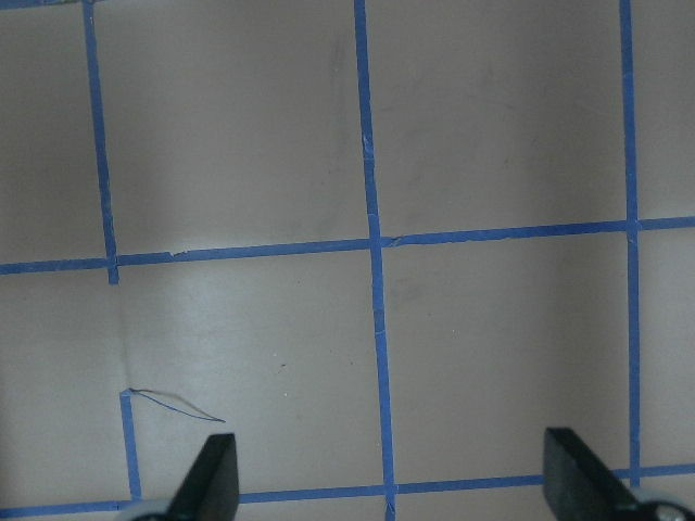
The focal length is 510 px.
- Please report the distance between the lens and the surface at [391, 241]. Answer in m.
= 0.470
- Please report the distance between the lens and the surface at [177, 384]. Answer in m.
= 0.483
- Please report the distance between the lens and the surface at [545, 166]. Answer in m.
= 0.463
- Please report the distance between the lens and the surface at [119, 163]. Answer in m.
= 0.463
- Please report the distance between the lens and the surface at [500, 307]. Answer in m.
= 0.475
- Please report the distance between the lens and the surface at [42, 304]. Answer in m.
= 0.476
